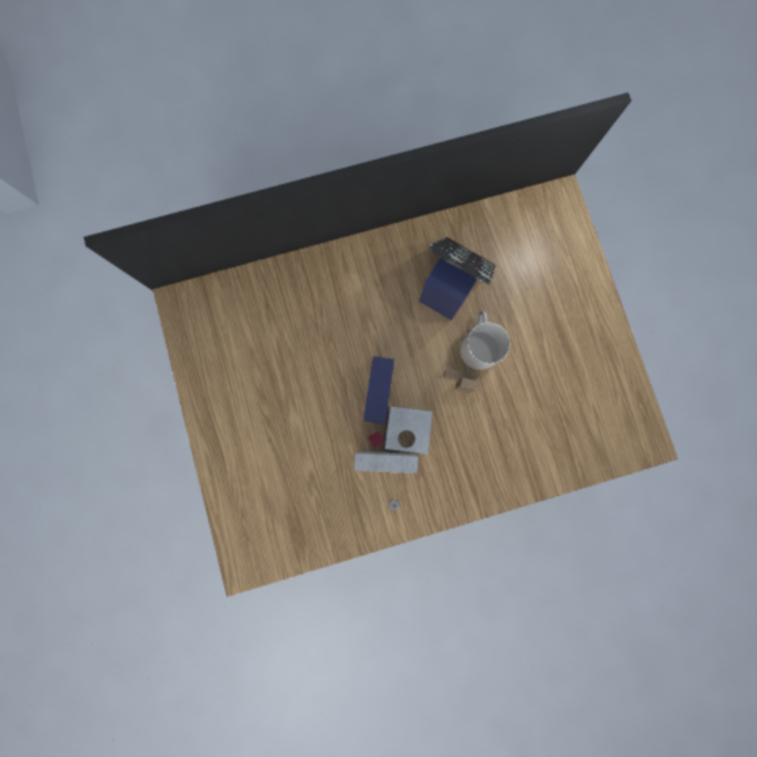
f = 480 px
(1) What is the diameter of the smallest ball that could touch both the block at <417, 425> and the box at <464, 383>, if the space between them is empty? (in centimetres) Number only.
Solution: 8.0
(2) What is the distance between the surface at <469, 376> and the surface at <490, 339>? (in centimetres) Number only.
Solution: 10.9
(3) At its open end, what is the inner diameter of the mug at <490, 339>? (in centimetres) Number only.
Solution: 9.1
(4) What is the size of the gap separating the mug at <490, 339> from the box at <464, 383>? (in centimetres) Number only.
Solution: 4.1
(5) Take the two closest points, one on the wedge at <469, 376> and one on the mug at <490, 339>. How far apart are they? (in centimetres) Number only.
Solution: 1.6
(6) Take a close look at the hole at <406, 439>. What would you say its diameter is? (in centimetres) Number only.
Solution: 4.1
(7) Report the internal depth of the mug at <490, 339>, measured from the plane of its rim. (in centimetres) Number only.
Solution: 9.2
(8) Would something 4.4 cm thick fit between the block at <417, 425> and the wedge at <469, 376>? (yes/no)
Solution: yes
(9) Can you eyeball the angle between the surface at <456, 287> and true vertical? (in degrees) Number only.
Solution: 89
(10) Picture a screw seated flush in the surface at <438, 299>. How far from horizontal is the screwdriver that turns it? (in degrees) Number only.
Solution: 0
